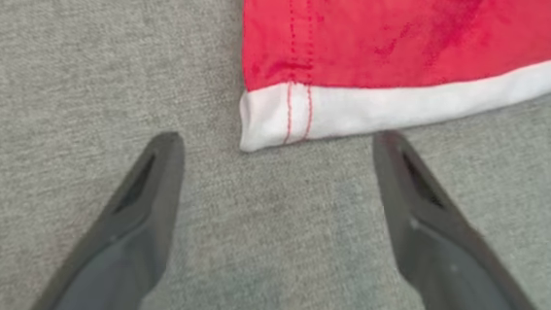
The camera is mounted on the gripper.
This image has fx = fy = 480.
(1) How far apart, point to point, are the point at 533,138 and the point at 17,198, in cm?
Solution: Roughly 15.8cm in a straight line.
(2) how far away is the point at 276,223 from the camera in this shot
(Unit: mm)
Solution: 133mm.
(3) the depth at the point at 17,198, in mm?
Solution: Looks like 119mm.
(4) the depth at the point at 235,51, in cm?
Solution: About 13.8cm from the camera.
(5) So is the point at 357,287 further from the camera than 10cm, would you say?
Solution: Yep
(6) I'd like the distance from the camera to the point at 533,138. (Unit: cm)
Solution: It's about 16.0cm away.
